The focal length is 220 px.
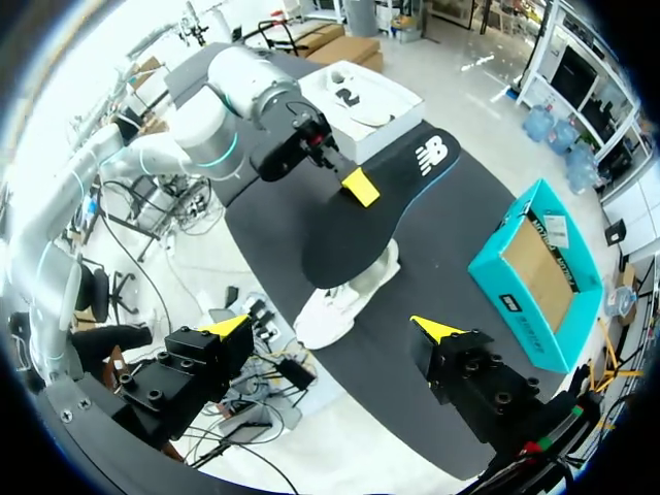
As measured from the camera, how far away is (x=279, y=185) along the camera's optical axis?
59.8cm

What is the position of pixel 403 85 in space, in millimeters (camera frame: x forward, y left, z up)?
(1702, -728, 1602)

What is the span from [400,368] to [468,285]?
0.254 metres

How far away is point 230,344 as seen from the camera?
0.264ft

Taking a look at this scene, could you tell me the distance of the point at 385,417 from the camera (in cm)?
38.8

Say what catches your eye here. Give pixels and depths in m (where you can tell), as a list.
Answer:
- insole [360, 232]: 0.247 m
- open teal shoebox [540, 273]

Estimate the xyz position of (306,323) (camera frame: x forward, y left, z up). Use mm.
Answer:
(421, 51, -163)

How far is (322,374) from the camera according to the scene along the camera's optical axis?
3.334 feet

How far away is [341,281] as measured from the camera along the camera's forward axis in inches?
9.85

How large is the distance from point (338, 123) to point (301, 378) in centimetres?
119.1

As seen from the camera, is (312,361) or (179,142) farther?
(312,361)

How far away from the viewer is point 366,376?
0.428 meters

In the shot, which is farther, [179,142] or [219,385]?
[179,142]

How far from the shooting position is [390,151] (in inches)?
22.70

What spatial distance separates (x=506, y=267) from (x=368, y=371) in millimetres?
366

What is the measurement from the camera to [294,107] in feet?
0.756

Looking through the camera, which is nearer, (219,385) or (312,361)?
(219,385)

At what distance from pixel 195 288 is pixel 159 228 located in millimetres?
768
